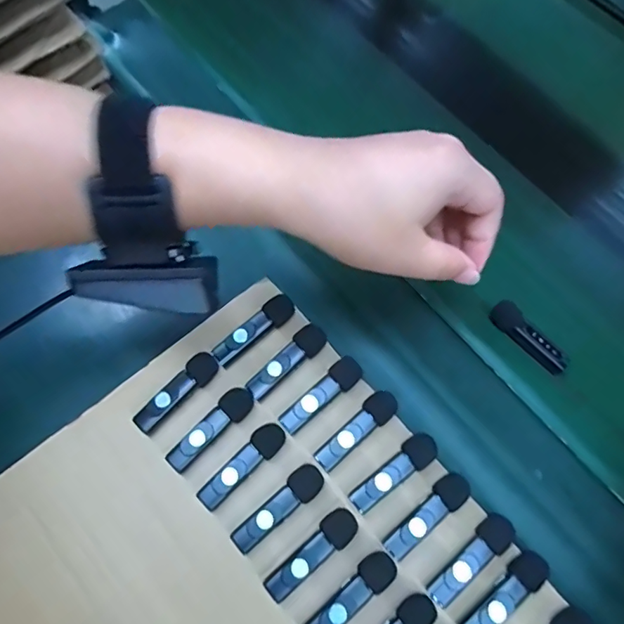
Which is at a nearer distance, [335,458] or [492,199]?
[492,199]

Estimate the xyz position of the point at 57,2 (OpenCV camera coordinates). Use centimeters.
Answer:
(-17.3, -21.1, 33.8)

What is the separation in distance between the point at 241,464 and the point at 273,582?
0.226ft

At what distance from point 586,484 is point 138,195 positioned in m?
0.332

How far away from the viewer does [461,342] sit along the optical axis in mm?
373

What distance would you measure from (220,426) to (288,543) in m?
0.083

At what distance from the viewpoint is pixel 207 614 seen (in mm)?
327

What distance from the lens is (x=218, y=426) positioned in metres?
0.319

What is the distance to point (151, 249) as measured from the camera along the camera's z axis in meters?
0.241

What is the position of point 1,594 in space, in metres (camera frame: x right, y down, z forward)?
(-0.184, 0.167, 0.295)

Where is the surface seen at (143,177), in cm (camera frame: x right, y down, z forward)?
(-6.9, -5.5, 20.4)

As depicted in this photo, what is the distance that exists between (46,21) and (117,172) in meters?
0.227

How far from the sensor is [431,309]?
37.8 centimetres

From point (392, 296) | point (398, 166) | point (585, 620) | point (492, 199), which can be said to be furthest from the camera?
point (392, 296)

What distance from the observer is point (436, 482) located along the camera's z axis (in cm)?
31.6

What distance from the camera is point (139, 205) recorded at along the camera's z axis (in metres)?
0.209

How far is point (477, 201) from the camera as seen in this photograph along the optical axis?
9.57 inches

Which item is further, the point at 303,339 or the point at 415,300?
the point at 415,300

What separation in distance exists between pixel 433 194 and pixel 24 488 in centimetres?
29.5

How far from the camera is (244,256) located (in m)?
0.348

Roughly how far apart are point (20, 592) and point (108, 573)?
4.9 cm

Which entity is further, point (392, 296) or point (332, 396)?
point (392, 296)

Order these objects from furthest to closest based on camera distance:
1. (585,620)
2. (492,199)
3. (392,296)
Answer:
1. (392,296)
2. (585,620)
3. (492,199)
